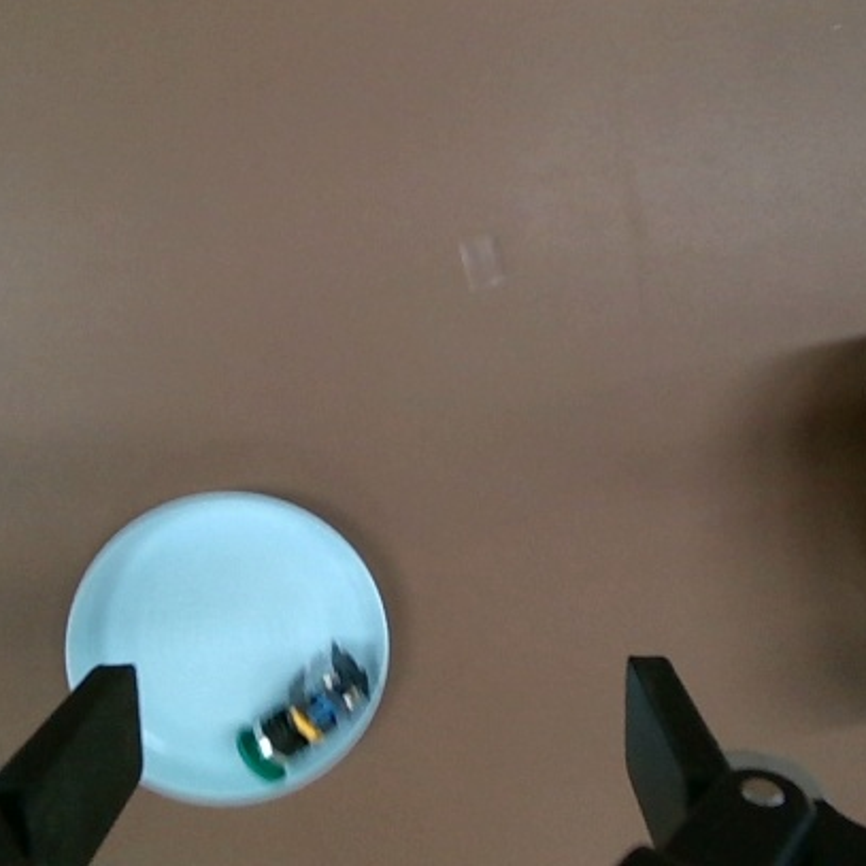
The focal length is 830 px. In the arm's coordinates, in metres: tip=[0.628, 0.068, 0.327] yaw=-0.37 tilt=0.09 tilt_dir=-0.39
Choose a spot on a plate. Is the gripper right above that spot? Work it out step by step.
Plate: at (224, 590)
Where the gripper would land: (373, 419)
Error right in the image: about -0.093 m
Error up in the image: about -0.100 m
Image right, in the arm's axes = (cos(yaw), sin(yaw)) = (cos(-0.37), sin(-0.37)) = (0.932, -0.362)
Image up, in the arm's axes = (-sin(yaw), cos(yaw)) = (0.362, 0.932)
Move = error right * image right + error up * image up = -0.093 * (0.932, -0.362) + (-0.100) * (0.362, 0.932) = (-0.123, -0.060) m
Goal = tip + move = (0.628, 0.068) + (-0.123, -0.060) = (0.505, 0.008) m
Distance to move = sqrt((-0.123)^2 + (-0.060)^2) = 0.137 m
Lined up (within 0.02 m)? 0.137 >= 0.02, so no
